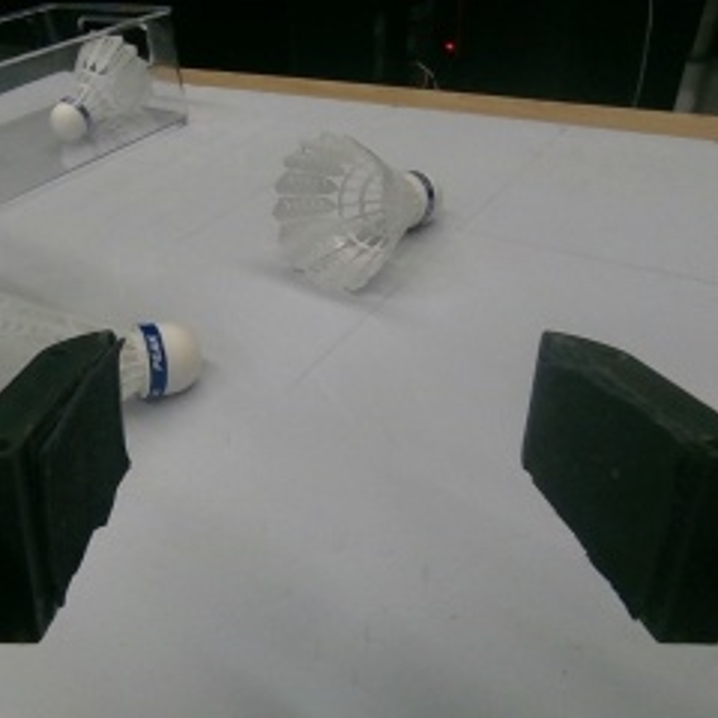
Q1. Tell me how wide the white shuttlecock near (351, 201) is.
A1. ~0.060 m

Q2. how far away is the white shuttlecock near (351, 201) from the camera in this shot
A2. ~0.275 m

